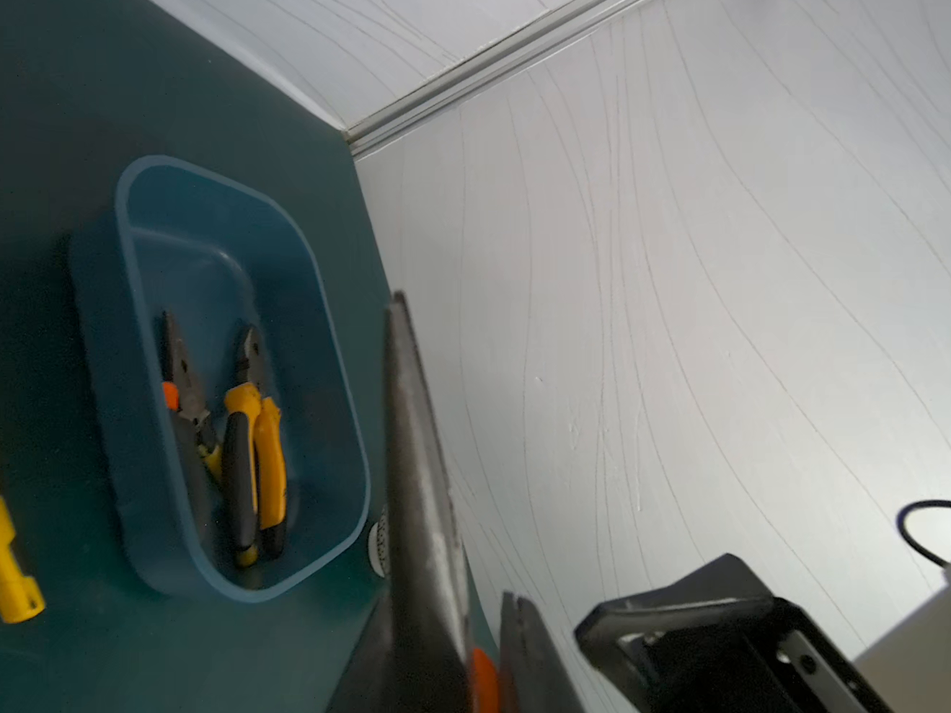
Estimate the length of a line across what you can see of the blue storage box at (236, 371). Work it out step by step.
True span ≈ 15.9 cm
Endpoints: (96, 401), (338, 350)
Apparent span = sqrt((338 - 96)^2 + (401 - 350)^2) = 247 px
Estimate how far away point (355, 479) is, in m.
0.37
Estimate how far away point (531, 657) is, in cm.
6.5
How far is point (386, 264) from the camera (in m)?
0.72
